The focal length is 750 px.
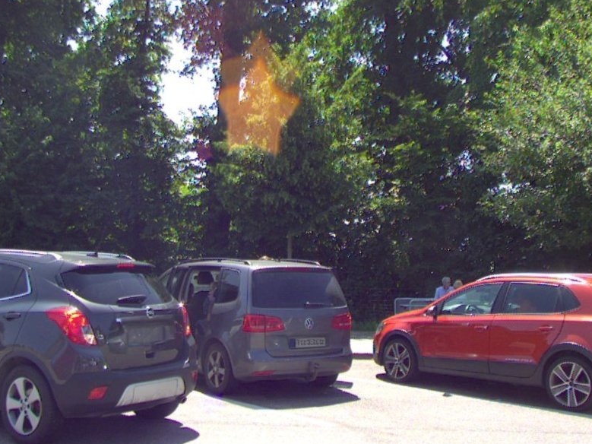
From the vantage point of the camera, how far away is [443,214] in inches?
997

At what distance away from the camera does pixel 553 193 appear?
66.6 ft

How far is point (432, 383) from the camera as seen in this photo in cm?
1021

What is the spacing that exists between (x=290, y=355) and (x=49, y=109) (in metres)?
22.3

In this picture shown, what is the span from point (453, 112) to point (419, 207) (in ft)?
15.0

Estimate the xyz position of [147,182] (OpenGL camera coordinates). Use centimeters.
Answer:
(-549, 141, -2753)

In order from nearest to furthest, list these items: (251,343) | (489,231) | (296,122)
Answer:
(251,343), (296,122), (489,231)

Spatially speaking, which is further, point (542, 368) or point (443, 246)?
point (443, 246)

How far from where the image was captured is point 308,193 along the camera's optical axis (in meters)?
19.3

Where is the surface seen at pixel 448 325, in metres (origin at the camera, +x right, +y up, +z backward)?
(1.93, -1.29, -9.93)

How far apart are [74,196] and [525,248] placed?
590 inches

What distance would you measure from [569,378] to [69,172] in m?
21.3

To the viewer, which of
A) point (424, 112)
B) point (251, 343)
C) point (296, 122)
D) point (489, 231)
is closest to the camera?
point (251, 343)

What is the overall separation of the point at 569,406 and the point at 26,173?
21.6 meters

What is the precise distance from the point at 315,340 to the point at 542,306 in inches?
103

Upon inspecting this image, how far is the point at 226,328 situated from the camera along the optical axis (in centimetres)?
898

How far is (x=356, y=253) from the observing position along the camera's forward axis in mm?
25629

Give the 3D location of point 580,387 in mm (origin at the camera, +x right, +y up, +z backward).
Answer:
(3061, -1741, -8571)

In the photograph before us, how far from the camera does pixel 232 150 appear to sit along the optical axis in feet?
58.9

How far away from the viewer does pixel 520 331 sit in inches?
361

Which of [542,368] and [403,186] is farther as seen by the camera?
[403,186]

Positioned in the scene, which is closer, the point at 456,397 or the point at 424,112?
the point at 456,397

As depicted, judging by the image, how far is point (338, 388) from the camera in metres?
9.55
